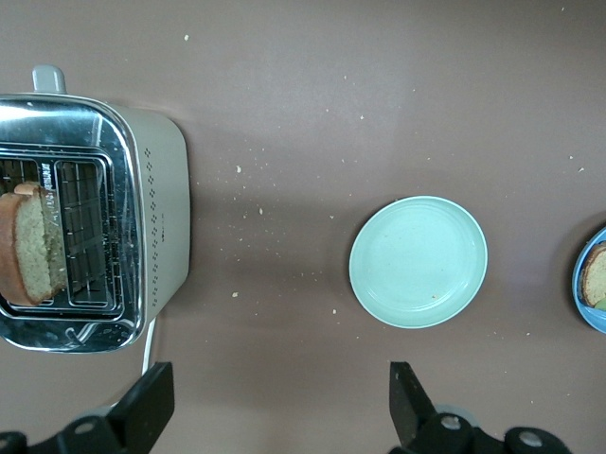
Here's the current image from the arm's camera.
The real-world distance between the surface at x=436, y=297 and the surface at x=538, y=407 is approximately 281 mm.
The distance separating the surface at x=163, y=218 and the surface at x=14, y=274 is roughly 139 mm.
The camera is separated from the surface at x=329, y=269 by 544 mm.
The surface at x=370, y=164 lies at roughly 510 mm from the camera.
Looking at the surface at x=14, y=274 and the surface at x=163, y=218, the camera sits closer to the surface at x=14, y=274.
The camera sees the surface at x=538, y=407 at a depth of 611 mm.
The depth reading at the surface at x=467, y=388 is 599 mm.
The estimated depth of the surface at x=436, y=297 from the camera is 552 mm.
